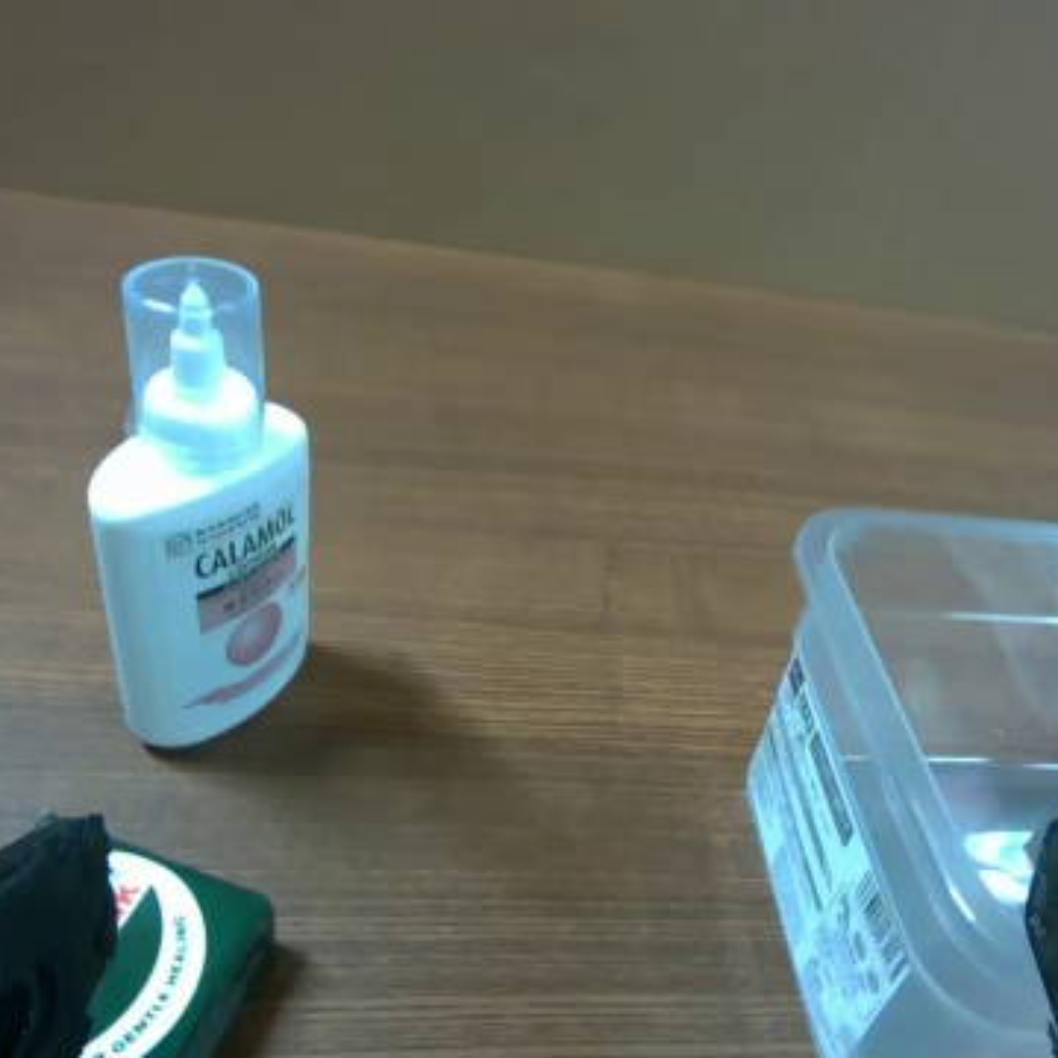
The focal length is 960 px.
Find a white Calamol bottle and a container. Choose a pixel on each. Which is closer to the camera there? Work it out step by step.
White Calamol bottle: at (201, 486), depth ≈ 22.9 cm
Container: at (991, 630), depth ≈ 28.7 cm
Compare the depths: 22.9 < 28.7
Closer to the camera: white Calamol bottle
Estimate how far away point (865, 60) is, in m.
0.529
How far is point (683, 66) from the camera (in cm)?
52.7
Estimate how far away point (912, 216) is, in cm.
58.6
